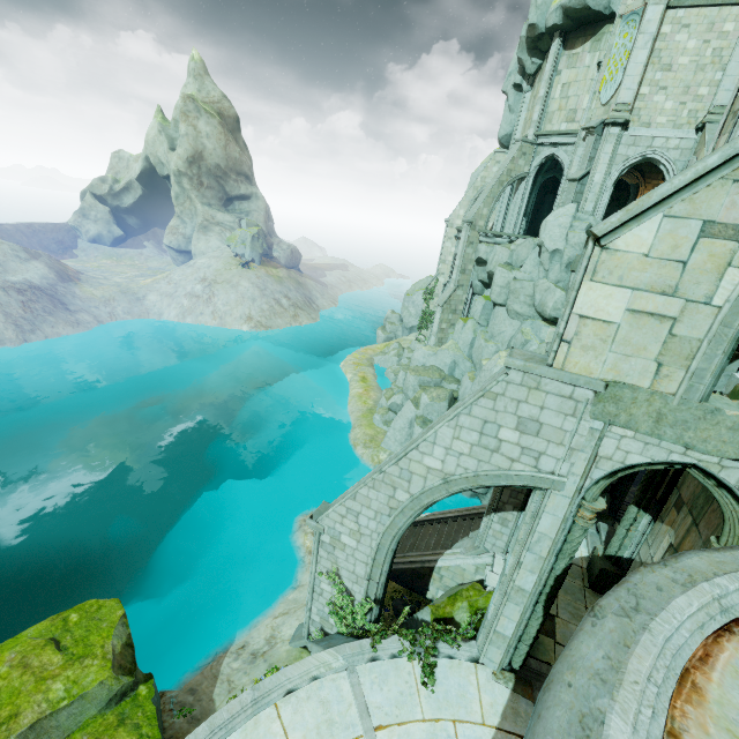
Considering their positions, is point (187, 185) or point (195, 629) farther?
point (187, 185)

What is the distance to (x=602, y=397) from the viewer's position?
20.6 ft

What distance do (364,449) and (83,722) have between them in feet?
58.1

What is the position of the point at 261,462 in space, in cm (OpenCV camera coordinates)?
(-804, 692, 2752)

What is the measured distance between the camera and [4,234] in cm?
5344

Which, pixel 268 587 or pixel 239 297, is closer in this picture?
pixel 268 587

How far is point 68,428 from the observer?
101 ft

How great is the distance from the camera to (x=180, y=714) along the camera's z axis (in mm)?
10172

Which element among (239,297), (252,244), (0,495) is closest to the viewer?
(0,495)

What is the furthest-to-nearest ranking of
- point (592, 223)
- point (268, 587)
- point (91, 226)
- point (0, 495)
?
point (91, 226)
point (0, 495)
point (592, 223)
point (268, 587)

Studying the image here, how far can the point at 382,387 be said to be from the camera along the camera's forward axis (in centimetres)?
3691

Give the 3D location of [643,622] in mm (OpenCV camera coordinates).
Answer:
(1399, 1293, 1885)

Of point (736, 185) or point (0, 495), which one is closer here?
point (736, 185)

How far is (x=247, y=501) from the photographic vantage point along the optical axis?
20125 mm

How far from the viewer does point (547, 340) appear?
10289 mm

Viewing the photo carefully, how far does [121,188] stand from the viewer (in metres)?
63.1

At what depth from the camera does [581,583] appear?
11703mm

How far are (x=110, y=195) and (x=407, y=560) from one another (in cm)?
7555

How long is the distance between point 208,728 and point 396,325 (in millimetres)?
42385

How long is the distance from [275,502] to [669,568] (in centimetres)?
2040

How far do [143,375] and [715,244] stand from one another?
1653 inches

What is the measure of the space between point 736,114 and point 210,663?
1116 inches

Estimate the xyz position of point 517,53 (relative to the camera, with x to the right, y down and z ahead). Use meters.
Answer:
(11.33, -24.12, 28.22)
